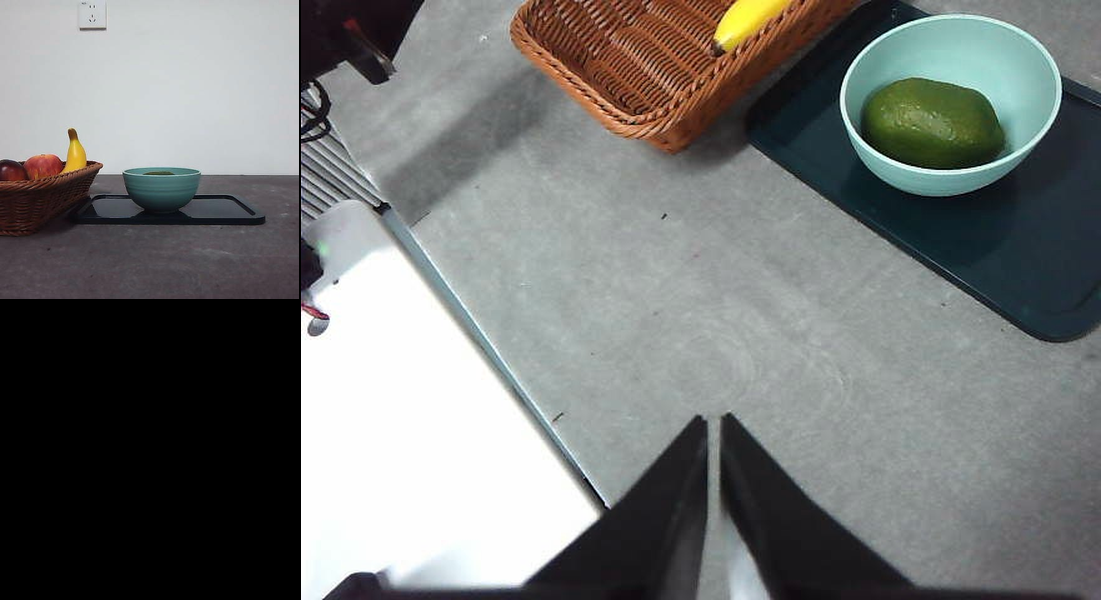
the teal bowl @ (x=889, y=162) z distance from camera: 12.7 inches
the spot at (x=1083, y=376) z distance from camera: 12.0 inches
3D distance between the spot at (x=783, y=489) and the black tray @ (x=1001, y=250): 12.0 inches
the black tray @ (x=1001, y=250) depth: 13.4 inches
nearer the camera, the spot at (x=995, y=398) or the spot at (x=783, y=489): The spot at (x=783, y=489)
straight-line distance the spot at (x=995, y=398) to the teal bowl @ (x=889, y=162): 5.7 inches
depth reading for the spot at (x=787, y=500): 3.3 inches
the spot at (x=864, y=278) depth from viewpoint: 14.0 inches
